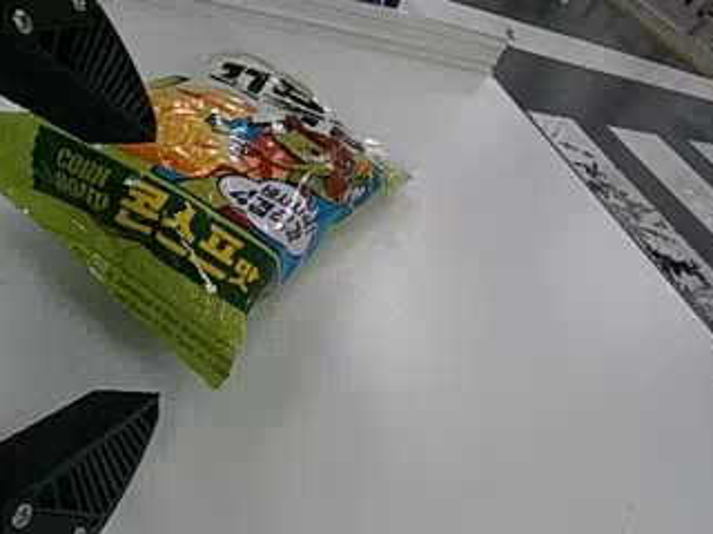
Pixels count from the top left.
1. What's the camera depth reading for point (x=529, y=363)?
31.6 centimetres
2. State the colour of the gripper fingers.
The gripper fingers are black.
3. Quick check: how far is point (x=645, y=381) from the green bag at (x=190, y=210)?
32.6 centimetres
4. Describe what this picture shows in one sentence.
A colourful snack bag with Korean writing lies on a white surface, with two black gripper fingers reaching in from the left.
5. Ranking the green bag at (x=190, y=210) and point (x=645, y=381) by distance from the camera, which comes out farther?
point (x=645, y=381)
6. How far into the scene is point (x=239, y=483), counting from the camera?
20.0 centimetres
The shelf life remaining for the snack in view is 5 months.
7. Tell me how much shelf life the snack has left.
The snack has 5 months of shelf life left.
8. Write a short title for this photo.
Snack Bag Near a Gripper
